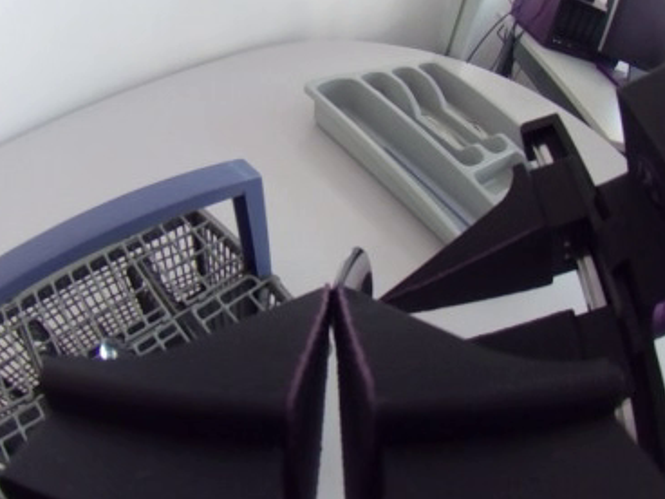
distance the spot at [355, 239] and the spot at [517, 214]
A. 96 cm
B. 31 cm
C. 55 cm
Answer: B. 31 cm
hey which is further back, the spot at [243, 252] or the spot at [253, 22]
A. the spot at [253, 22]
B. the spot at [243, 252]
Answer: A. the spot at [253, 22]
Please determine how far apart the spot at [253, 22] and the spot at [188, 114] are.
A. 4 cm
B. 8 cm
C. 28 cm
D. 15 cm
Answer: C. 28 cm
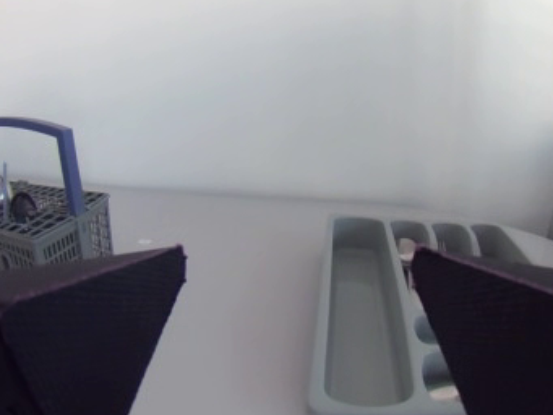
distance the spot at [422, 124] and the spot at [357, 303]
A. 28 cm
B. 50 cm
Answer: B. 50 cm
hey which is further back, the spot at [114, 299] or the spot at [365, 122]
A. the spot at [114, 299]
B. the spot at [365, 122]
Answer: B. the spot at [365, 122]
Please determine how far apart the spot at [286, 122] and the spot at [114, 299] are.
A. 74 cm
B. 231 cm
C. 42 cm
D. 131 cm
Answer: A. 74 cm
